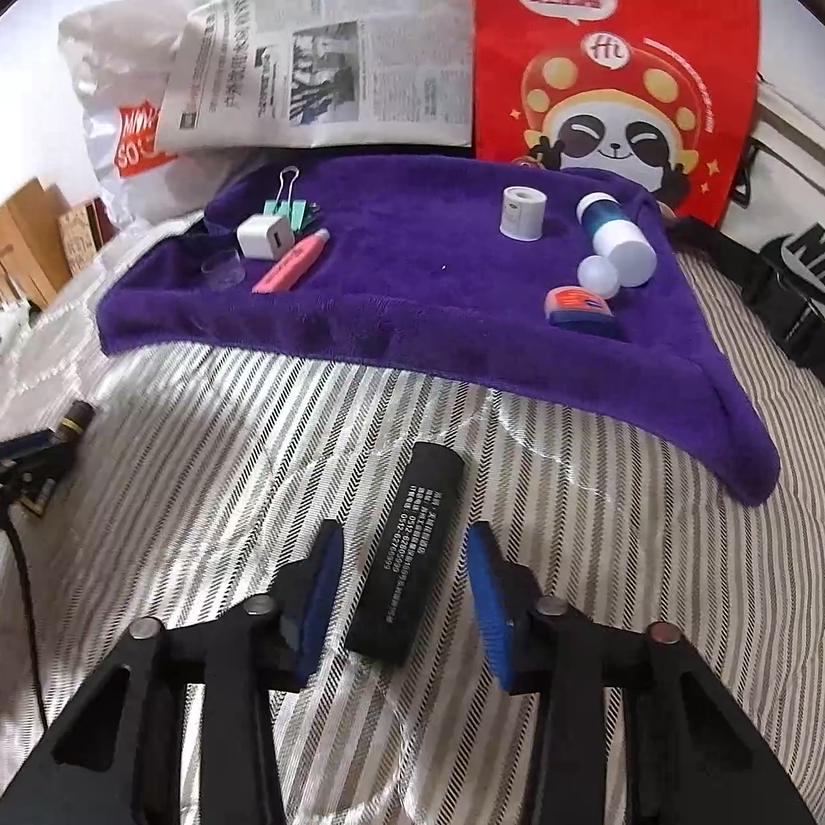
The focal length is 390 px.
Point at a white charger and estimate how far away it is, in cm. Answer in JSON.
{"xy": [264, 238], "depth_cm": 22.0}
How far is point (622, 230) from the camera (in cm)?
18.3
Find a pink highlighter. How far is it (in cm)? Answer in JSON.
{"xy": [290, 264], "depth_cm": 21.2}
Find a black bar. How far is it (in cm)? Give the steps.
Location: (414, 546)
Edges: (376, 542), (441, 563)
Size in the image = √((441 − 376)² + (563 − 542)²) = 68 px
Physical size ≈ 2.2 cm
Distance from the camera = focal length × physical size ÷ size in the image = 390 × 2.2 ÷ 68 = 12.6 cm
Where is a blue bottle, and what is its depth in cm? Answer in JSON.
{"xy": [613, 232], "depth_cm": 18.5}
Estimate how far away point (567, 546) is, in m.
0.129
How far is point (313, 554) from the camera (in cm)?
10.2
